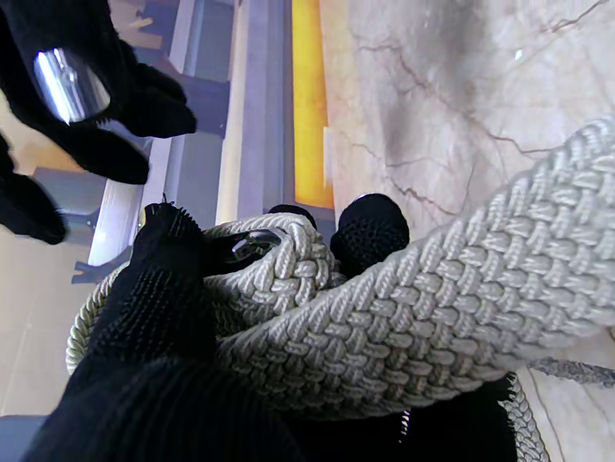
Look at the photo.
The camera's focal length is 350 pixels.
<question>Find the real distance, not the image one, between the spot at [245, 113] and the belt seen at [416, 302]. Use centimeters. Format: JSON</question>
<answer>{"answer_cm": 55.0}</answer>
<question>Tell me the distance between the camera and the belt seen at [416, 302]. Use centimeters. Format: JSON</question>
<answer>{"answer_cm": 7.8}</answer>
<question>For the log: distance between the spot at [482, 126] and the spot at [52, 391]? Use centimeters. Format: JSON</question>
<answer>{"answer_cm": 45.2}</answer>
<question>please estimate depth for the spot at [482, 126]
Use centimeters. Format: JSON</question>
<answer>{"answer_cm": 23.8}</answer>
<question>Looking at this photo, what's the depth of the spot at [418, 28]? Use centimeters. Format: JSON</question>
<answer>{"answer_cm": 32.9}</answer>
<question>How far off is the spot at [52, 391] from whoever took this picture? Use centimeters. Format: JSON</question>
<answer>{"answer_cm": 33.2}</answer>
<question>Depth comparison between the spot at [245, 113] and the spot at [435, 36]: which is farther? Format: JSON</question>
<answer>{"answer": "spot at [245, 113]"}</answer>
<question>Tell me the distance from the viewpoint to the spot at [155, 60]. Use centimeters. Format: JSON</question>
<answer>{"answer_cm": 55.9}</answer>
